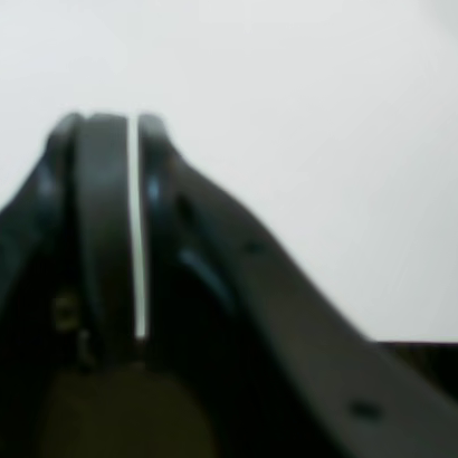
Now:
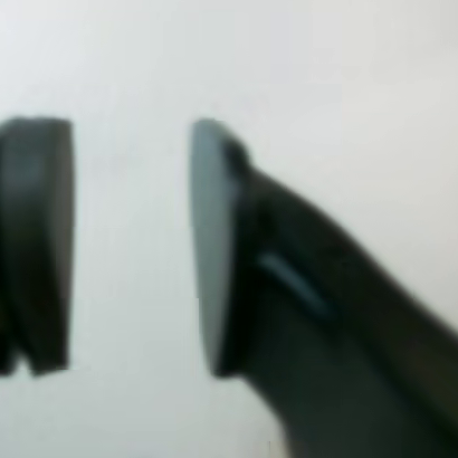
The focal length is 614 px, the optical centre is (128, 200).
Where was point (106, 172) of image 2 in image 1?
out of view
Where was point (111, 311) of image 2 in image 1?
out of view
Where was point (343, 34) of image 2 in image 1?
out of view
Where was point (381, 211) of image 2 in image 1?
out of view
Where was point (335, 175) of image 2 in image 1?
out of view
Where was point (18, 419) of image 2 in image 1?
out of view
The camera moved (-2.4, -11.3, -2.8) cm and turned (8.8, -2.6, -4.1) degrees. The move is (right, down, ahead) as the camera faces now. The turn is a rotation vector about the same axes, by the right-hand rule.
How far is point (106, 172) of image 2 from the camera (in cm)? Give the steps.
Same point in image 1: out of view, so can't triangulate
Estimated depth ≈ 24.8 cm
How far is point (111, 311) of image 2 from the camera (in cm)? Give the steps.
Same point in image 1: out of view, so can't triangulate
Estimated depth ≈ 24.1 cm
